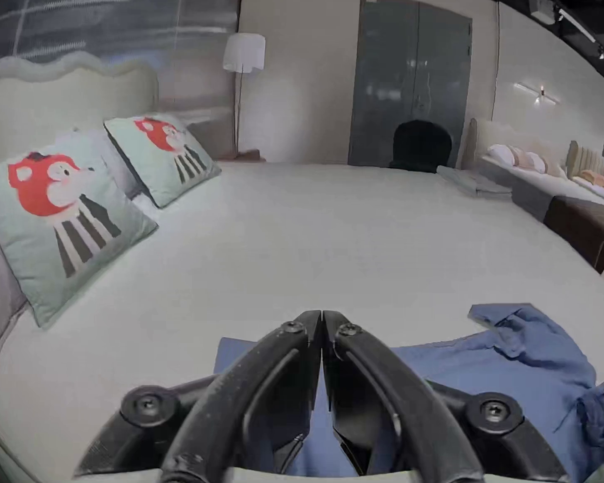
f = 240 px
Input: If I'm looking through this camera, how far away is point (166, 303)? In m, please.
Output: 0.377 m
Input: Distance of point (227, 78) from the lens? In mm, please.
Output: 2026 mm
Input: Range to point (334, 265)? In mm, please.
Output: 478 mm
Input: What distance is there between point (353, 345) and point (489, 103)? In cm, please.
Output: 348.0 cm
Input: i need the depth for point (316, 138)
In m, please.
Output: 2.530 m
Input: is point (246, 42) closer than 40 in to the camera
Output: no
